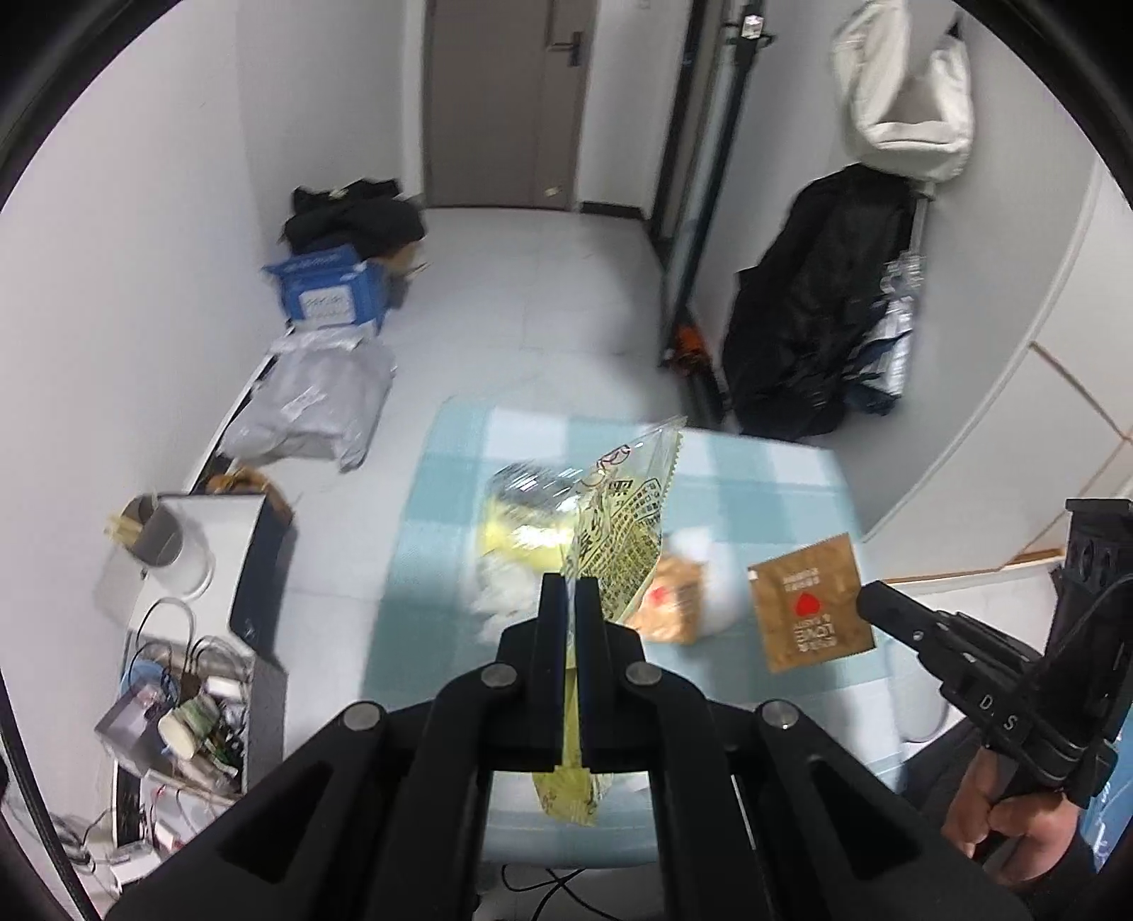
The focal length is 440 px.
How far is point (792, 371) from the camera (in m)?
0.51
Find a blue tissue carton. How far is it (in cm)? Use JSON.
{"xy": [328, 285], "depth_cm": 96.6}
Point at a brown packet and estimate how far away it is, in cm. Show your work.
Pixel: (666, 615)
Endpoints: (660, 642), (669, 555)
Apparent size = √((669 − 660)² + (642 − 555)²) = 87 px
Real size ≈ 6.3 cm
Distance from the camera = focal length × real size / apparent size = 440 × 6.3 / 87 = 31.9 cm
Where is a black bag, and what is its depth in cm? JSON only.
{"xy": [804, 308], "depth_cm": 45.0}
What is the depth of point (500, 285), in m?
1.39
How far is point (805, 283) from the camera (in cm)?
43.2
